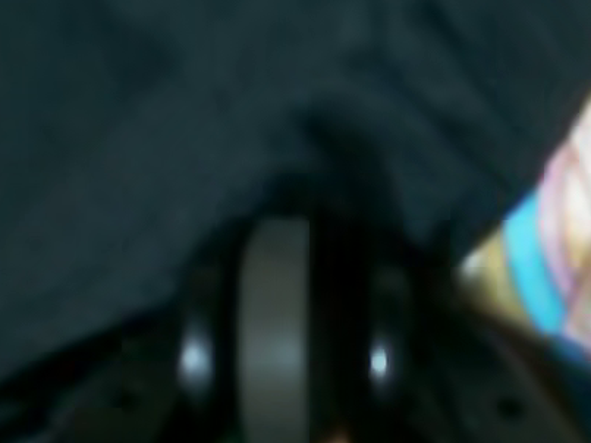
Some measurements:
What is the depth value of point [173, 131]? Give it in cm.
Around 13.3cm
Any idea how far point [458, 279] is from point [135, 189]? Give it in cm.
Around 5.9cm
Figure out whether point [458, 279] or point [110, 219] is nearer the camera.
Point [458, 279]
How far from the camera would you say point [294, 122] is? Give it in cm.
Around 11.6cm
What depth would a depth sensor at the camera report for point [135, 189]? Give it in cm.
Around 13.8cm
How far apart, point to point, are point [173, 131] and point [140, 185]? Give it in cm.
Around 1.2cm
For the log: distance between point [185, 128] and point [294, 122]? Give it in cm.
Around 2.2cm
